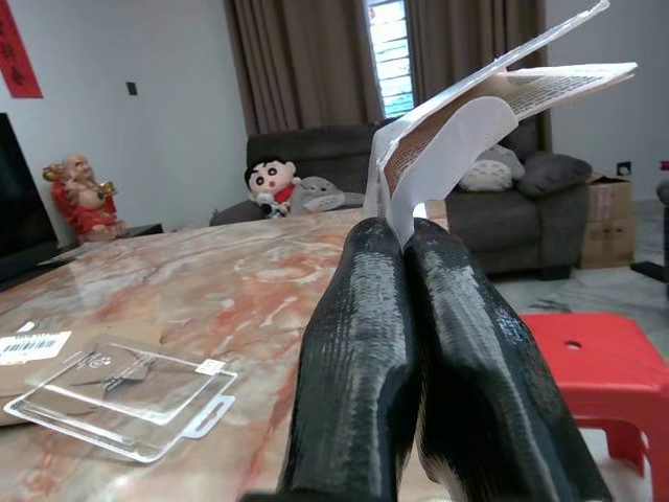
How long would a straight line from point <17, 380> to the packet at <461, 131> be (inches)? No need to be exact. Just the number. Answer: 20
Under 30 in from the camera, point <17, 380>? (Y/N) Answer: Y
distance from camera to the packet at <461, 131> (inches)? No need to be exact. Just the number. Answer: 3
